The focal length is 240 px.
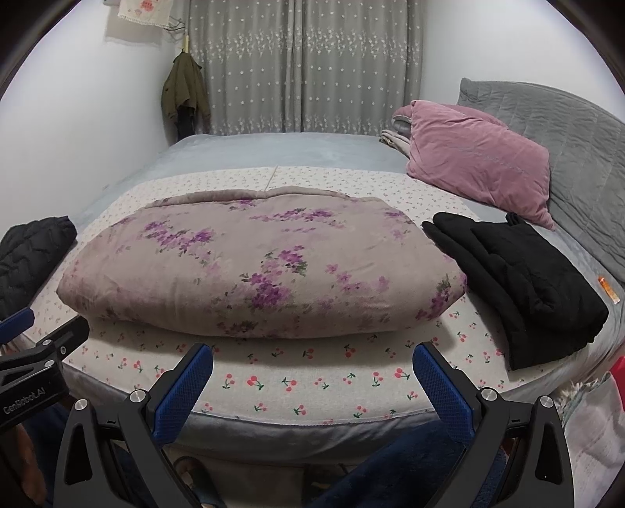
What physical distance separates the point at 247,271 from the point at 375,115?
2.42 metres

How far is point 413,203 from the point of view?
0.57 m

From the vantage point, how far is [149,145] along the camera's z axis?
1.57 m

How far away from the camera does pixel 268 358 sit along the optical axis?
23.7 centimetres

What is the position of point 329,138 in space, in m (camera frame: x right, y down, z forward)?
(0.087, -0.795, 1.253)

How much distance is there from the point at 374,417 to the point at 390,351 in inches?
3.06

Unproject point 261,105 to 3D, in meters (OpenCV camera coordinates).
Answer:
(-0.513, -1.648, 1.905)

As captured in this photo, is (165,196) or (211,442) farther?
(165,196)

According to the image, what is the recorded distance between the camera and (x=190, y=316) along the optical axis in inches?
8.06

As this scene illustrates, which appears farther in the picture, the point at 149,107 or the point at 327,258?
the point at 149,107

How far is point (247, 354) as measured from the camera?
0.24 metres

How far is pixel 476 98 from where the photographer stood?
99.8cm

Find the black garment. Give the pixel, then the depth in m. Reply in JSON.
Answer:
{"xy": [519, 281], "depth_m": 0.235}

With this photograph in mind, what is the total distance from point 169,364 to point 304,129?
2400 mm

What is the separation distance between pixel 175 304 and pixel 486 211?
0.80m

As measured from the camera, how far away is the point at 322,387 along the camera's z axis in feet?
0.70

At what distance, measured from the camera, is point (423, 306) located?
0.660ft

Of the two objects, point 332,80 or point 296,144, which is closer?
point 296,144
